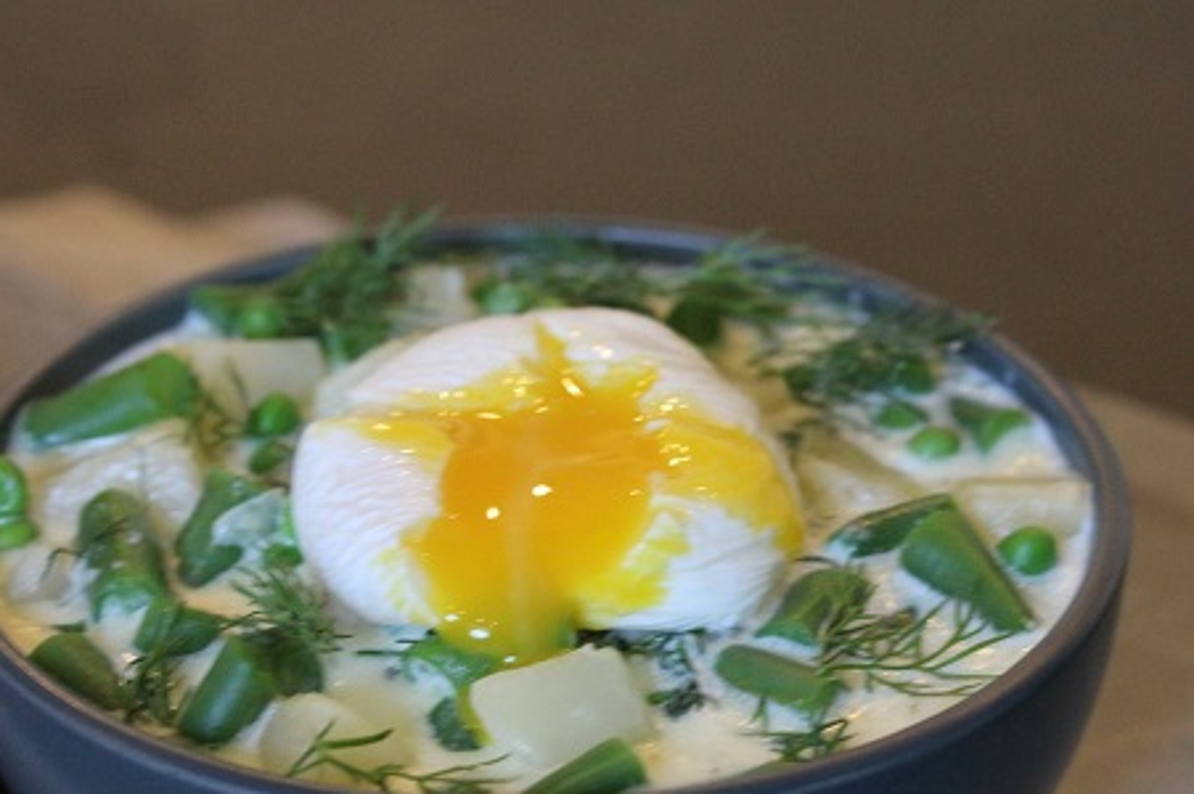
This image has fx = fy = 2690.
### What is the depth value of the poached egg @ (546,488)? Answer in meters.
about 0.342 m

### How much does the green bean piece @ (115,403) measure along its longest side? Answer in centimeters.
about 2.6 cm

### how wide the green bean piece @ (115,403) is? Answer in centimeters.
about 0.9 cm

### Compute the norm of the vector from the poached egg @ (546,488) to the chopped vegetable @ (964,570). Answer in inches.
about 2.1 in

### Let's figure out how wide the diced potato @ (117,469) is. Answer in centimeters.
about 1.4 cm

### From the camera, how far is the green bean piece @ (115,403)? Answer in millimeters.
about 389 mm

